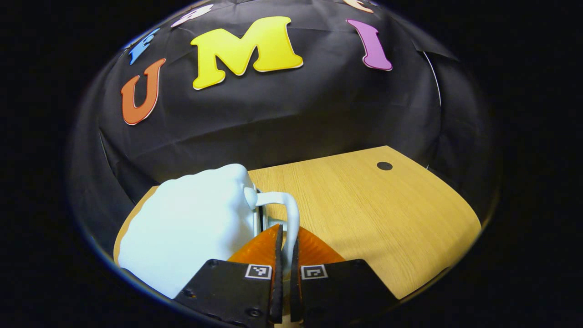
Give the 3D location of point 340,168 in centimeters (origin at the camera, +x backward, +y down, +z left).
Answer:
(-42.1, 1.0, -15.2)

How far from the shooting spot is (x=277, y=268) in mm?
69

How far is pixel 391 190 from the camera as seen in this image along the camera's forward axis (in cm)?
29.3

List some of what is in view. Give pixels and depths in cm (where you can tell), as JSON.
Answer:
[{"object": "light wooden table", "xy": [387, 219], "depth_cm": 22.2}, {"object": "white looped handle", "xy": [291, 214]}]

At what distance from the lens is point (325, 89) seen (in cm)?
35.7

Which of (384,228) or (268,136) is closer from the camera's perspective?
(384,228)

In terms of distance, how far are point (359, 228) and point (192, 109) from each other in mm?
550

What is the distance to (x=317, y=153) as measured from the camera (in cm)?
46.6

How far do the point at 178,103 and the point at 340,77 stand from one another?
1.686ft

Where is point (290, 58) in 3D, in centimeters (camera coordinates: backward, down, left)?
(-29.7, -34.1, 0.1)

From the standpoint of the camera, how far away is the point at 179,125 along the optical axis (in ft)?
1.146

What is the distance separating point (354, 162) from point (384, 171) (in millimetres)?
105

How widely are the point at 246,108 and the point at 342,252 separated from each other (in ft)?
1.447

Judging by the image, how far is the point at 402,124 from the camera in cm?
44.3

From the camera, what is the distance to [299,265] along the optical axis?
0.072 m

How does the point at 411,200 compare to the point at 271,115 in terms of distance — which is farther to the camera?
the point at 271,115

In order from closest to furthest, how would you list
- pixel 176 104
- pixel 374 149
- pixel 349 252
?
pixel 349 252
pixel 176 104
pixel 374 149

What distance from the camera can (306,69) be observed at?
321 mm
